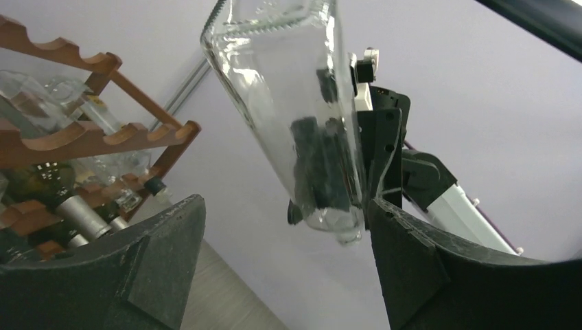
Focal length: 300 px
From the hand's current position, the rack at (89, 135) is to the left.
Measured along the approach axis, the fingertips are short of the rack at (89, 135) by thirteen centimetres.
